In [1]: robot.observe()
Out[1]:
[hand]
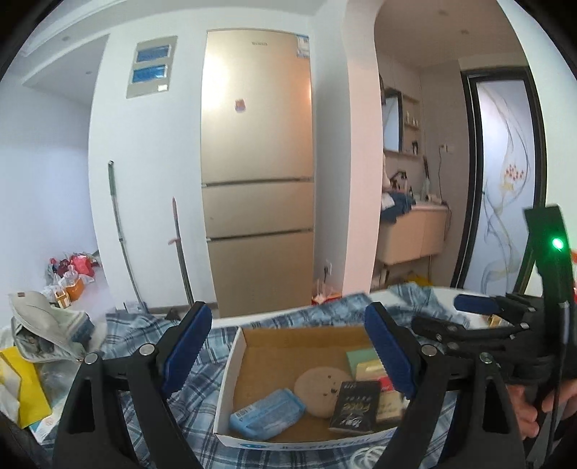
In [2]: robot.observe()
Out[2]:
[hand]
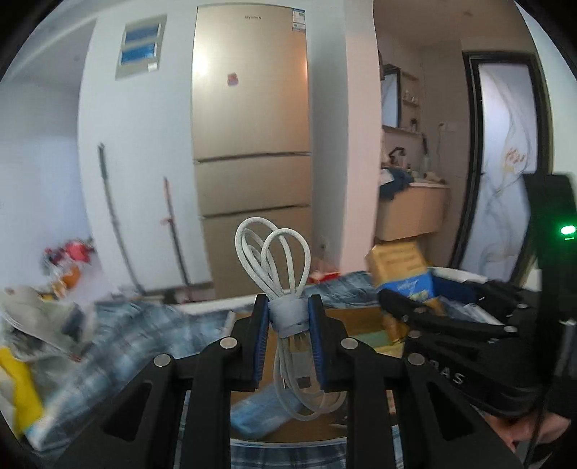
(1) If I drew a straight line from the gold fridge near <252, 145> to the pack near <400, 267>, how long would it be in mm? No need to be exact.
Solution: 858
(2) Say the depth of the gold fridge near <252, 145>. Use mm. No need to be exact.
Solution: 869
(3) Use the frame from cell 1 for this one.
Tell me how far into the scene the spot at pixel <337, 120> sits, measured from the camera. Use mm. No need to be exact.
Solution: 1194
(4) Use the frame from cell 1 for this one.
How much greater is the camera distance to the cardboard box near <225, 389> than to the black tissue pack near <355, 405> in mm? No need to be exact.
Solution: 31
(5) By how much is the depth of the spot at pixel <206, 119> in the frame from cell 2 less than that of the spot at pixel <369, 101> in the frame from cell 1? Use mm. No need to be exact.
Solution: 295
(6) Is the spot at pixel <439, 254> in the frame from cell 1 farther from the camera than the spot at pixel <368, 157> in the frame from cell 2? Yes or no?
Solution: Yes
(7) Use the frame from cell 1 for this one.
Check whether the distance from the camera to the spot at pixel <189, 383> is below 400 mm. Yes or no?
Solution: Yes
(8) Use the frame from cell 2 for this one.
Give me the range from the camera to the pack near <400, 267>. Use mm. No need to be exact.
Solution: 174
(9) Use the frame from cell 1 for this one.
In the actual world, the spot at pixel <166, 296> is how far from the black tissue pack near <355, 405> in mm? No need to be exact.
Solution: 1659
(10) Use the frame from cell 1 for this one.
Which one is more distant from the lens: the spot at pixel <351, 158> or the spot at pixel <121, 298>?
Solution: spot at pixel <121, 298>
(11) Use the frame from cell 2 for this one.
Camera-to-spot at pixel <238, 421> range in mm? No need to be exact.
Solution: 161
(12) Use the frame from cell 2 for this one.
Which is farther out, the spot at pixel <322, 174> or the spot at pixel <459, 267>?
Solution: spot at pixel <459, 267>
